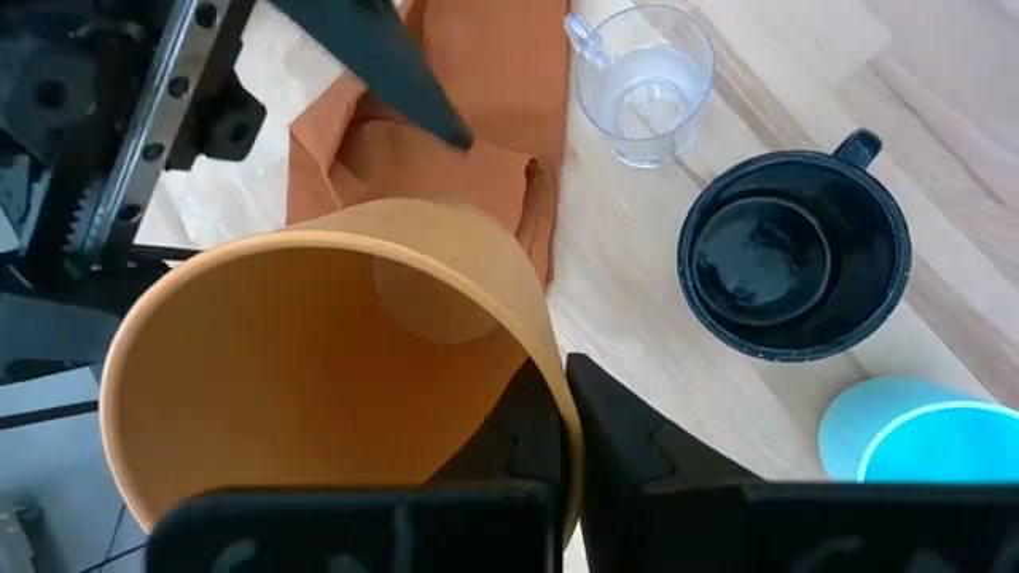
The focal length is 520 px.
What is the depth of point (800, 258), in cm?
32.4
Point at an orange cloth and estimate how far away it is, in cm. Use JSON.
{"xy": [366, 158], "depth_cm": 38.8}
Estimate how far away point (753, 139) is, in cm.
33.1
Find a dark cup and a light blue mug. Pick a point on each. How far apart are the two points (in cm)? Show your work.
Dark cup: pixel (793, 237), depth ≈ 32.4 cm
Light blue mug: pixel (957, 424), depth ≈ 26.5 cm
Difference across the image ≈ 11.6 cm
Depth difference = 32.4 − 26.5 = 5.9 cm
Straight-line distance = √(difference across the image² + depth difference²) = √(11.6² + 5.9²) = 13.0 cm
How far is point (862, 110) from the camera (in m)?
0.313
